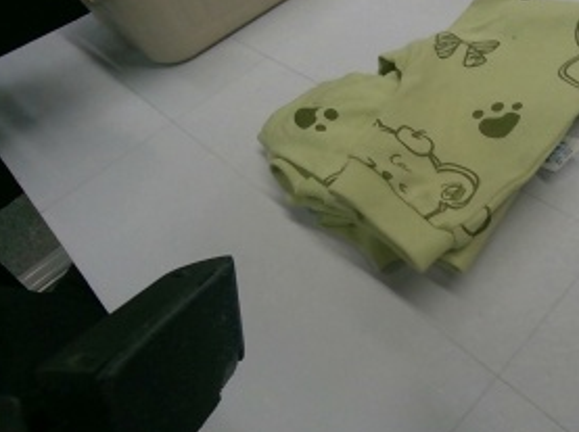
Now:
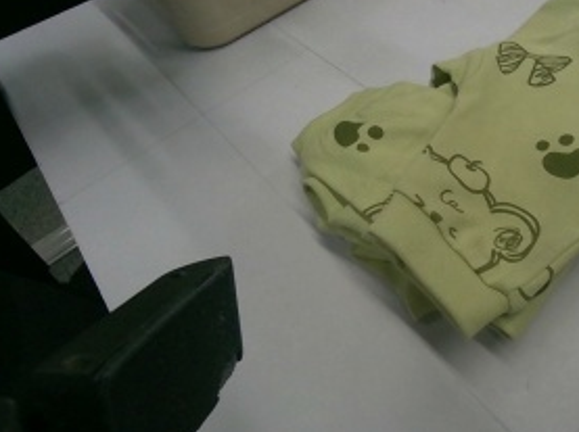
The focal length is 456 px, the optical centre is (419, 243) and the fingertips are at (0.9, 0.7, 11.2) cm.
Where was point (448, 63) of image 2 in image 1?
[392, 54]
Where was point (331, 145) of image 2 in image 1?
[292, 128]
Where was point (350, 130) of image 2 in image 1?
[308, 115]
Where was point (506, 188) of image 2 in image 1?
[449, 151]
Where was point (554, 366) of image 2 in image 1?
[501, 294]
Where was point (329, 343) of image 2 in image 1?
[303, 300]
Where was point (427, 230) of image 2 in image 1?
[380, 187]
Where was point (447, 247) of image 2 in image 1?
[399, 199]
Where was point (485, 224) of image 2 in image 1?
[432, 181]
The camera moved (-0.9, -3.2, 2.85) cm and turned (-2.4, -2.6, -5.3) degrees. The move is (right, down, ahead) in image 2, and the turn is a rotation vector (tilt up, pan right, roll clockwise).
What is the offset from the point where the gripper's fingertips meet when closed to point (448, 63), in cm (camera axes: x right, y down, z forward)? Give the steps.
Match in image 1: (392, 54)
Lens distortion: small
Without the rotation = (392, 54) rotated by (2.4, 2.6, 5.3) degrees = (431, 31)
Shift in y = 31 - 63 = -32 px
Pixels from centre = 31 - 243 = -212 px
Depth = (focal length * move down - pixels from centre * move ahead) / shift = (456 * (-3.2) - (-212) * 2.85) / (-32) = (-1459.2 - (-604.2)) / (-32) = -855 / (-32) = 26.7 cm
Right of the camera = (x - centre x) * depth / focal length = (448 - 419) * 26.7 / 456 = 1.7 cm
Down from the camera = (y - centre y) * depth / focal length = (63 - 243) * 26.7 / 456 = -10.5 cm
Offset = (right, down, depth) - fingertips = (1.7, -10.5, 26.7) - (0.9, 0.7, 11.2) = (0.8, -11.2, 15.5) cm
Between the fingers? no
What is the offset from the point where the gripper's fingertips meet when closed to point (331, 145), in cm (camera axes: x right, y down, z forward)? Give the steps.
Match in image 1: (292, 128)
Lens distortion: small
Without the rotation = (292, 128) rotated by (2.4, 2.6, 5.3) degrees = (325, 99)
Shift in y = 99 - 145 = -46 px
Pixels from centre = 99 - 243 = -144 px
Depth = (focal length * move down - pixels from centre * move ahead) / shift = (456 * (-3.2) - (-144) * 2.85) / (-46) = (-1459.2 - (-410.4)) / (-46) = -1048.8 / (-46) = 22.8 cm
Right of the camera = (x - centre x) * depth / focal length = (331 - 419) * 22.8 / 456 = -4.4 cm
Down from the camera = (y - centre y) * depth / focal length = (145 - 243) * 22.8 / 456 = -4.9 cm
Offset = (right, down, depth) - fingertips = (-4.4, -4.9, 22.8) - (0.9, 0.7, 11.2) = (-5.3, -5.6, 11.6) cm
Between the fingers? no
